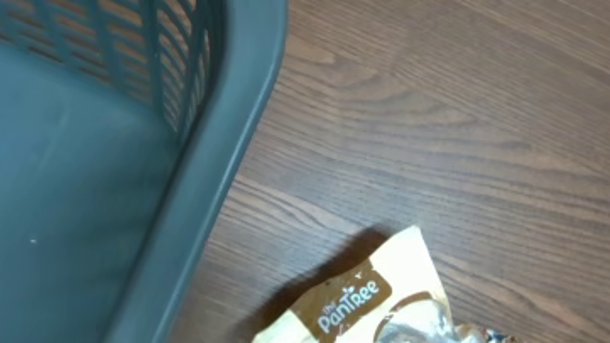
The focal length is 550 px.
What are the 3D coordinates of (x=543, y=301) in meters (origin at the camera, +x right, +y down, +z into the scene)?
(0.204, 0.111, 0.457)

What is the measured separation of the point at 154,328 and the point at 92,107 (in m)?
0.303

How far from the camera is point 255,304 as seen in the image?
422 millimetres

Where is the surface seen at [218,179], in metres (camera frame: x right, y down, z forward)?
(-0.024, 0.003, 0.156)

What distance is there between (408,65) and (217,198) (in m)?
0.348

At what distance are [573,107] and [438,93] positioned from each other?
127 mm

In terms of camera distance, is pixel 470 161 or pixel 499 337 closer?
pixel 499 337

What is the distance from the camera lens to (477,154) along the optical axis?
1.536 ft

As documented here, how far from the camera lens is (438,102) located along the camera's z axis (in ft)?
1.542

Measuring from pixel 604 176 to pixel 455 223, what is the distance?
14.8cm

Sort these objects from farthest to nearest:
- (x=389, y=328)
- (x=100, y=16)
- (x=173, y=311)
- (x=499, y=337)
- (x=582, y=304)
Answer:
(x=582, y=304) → (x=499, y=337) → (x=389, y=328) → (x=100, y=16) → (x=173, y=311)

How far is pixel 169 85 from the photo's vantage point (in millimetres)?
330

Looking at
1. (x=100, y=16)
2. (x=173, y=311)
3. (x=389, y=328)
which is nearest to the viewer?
(x=173, y=311)

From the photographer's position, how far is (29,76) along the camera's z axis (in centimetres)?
40.9

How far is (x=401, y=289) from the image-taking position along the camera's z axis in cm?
41.2

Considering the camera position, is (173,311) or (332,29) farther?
(332,29)

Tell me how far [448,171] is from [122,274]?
0.273 meters

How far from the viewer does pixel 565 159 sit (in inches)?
18.88

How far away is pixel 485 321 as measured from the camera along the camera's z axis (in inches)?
17.60

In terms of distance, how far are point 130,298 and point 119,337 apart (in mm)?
11

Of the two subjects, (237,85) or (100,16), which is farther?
(100,16)

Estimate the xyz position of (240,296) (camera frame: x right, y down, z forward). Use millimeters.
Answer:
(-50, 97, 422)

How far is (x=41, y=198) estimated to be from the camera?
40.1cm
